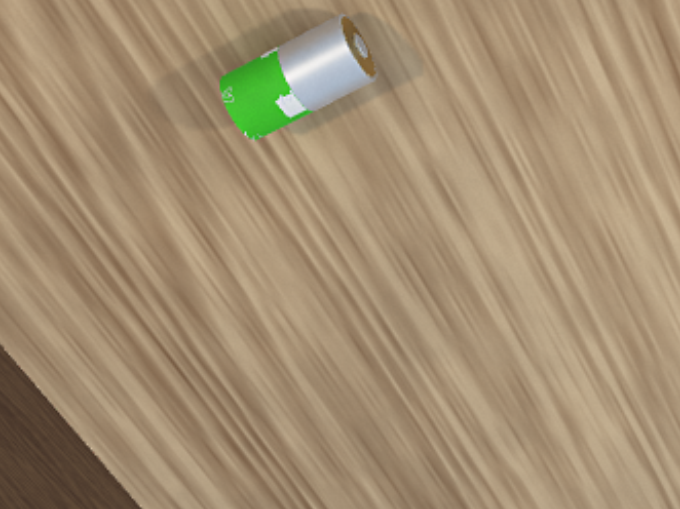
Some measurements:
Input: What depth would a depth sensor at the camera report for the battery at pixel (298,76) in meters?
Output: 0.409 m
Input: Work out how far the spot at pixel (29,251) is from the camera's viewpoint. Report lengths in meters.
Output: 0.487 m
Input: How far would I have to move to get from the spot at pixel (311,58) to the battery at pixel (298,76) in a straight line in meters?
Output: 0.008 m
